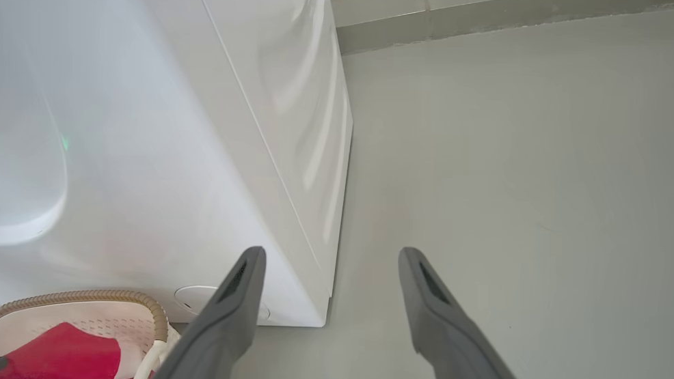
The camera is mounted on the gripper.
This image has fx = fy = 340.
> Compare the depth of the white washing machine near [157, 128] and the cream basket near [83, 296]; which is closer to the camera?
The white washing machine
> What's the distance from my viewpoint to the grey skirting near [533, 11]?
0.911 metres
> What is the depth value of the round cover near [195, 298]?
0.377 metres
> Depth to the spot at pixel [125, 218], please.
0.273 metres
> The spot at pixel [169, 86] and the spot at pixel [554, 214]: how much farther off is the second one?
0.324 metres
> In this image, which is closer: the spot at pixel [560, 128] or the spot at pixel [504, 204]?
The spot at pixel [504, 204]
